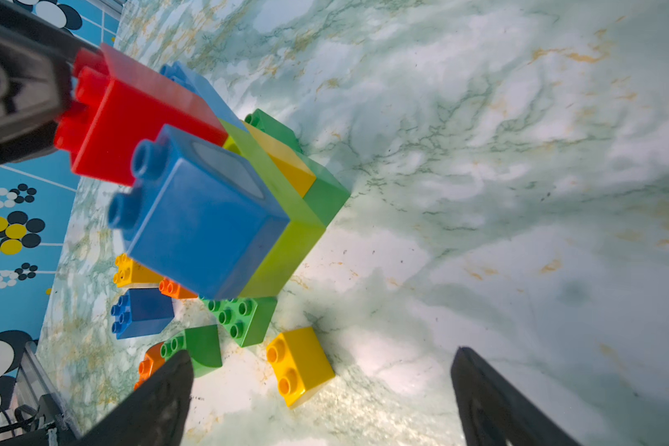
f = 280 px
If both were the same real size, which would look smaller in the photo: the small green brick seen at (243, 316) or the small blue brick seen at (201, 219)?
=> The small green brick
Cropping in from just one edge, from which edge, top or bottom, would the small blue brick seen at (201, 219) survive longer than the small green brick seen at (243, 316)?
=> Bottom
